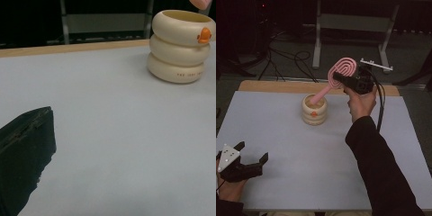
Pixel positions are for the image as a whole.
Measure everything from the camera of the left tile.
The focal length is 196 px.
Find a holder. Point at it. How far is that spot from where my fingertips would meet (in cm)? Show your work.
Where the fingertips would meet: at (149, 121), depth ~ 11.4 cm
Holder: at (180, 44), depth ~ 29.1 cm
Ahead = object depth - fingertip depth = 29.1 - 11.4 = 17.7 cm
Right of the fingertips ~ 6.2 cm
Down from the fingertips ~ -10.3 cm
Total distance = sqrt(ahead**2 + right**2 + down**2) = sqrt(17.7**2 + 6.2**2 + (-10.3)**2) = 21.4 cm
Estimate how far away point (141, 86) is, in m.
0.32
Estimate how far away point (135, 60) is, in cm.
39.4
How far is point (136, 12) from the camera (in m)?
1.78
